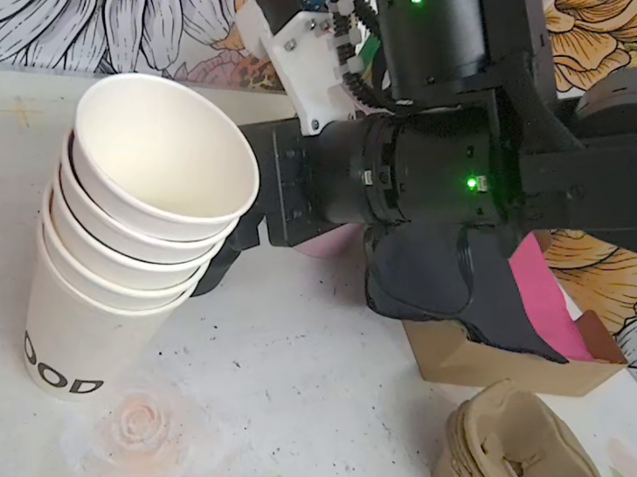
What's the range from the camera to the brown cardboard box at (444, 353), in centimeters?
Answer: About 48.8 centimeters
